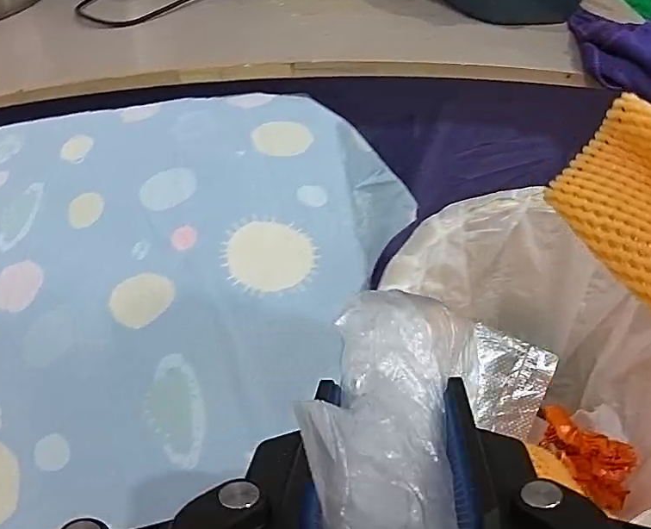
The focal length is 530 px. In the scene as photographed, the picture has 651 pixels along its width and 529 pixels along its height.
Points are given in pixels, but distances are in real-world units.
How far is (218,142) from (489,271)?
0.253 meters

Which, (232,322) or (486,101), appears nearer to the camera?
(232,322)

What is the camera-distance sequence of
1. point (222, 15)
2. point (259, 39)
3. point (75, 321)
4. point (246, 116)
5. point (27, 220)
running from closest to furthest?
point (75, 321) < point (27, 220) < point (246, 116) < point (259, 39) < point (222, 15)

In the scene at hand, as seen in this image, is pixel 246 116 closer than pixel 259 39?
Yes

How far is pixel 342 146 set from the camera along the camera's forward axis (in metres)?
0.467

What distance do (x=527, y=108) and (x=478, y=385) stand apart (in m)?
0.584

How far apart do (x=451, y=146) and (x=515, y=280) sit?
0.314 metres

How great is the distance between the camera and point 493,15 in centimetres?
54.6

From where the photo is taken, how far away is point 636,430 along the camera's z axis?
368 millimetres

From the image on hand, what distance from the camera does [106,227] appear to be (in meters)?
0.383

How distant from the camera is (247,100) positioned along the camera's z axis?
0.498m

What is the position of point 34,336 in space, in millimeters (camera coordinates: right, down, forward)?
(-200, 49, 320)

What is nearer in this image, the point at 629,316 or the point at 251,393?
the point at 251,393

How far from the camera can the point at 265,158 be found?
1.429 ft

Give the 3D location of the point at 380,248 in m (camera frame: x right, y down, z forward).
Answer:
(0.057, -0.017, 0.549)

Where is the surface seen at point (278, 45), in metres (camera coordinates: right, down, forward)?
(-0.052, -0.224, 0.512)

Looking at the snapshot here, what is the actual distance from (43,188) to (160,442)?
26.5 centimetres

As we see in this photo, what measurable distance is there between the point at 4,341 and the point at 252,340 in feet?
0.589

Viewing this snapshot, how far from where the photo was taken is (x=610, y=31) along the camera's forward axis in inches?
18.01

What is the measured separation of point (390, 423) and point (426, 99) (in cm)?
56.8

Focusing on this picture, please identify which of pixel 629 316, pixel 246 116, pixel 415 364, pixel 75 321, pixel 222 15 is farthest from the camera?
pixel 222 15

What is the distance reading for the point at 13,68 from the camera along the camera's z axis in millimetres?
534

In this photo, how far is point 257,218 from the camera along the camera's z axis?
0.387 metres
